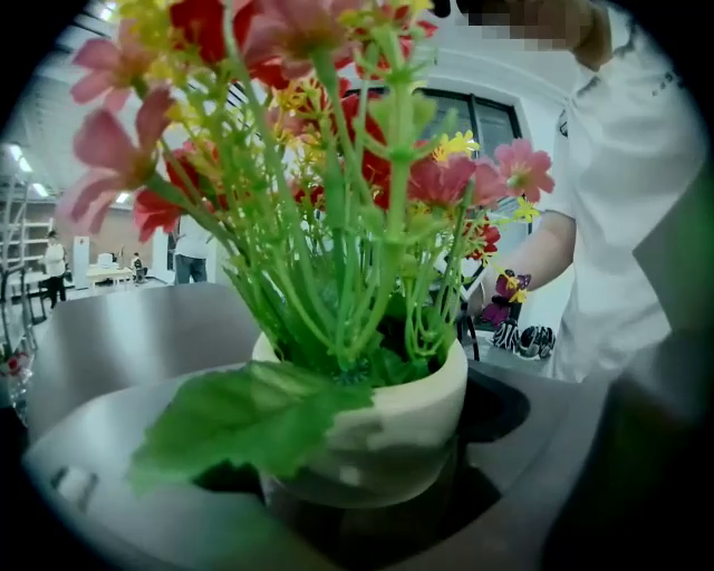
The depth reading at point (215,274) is 8.0 ft.
